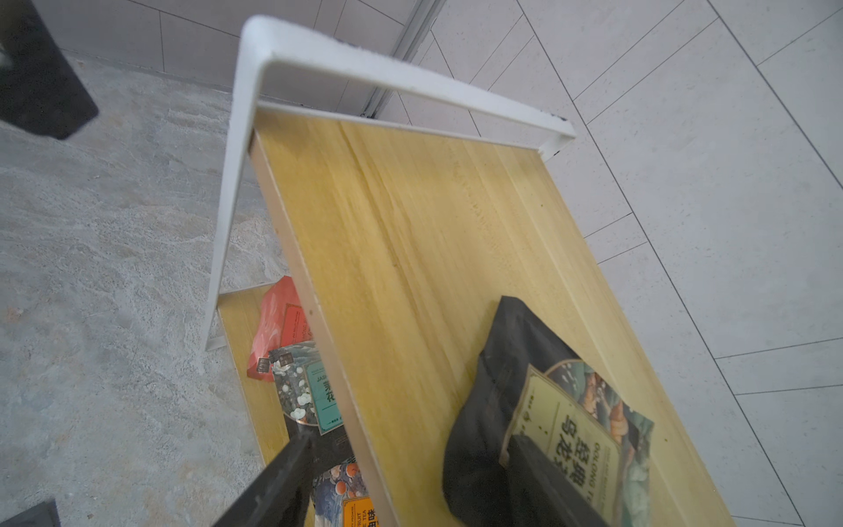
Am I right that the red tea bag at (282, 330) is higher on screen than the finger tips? Yes.
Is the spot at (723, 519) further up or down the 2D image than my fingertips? Down.
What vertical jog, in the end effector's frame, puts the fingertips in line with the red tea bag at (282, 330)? Down by 2.0 in.
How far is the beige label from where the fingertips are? 1.9 in.
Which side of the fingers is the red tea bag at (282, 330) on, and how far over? Left by 4.0 in.
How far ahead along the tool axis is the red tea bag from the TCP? 5.2 in.
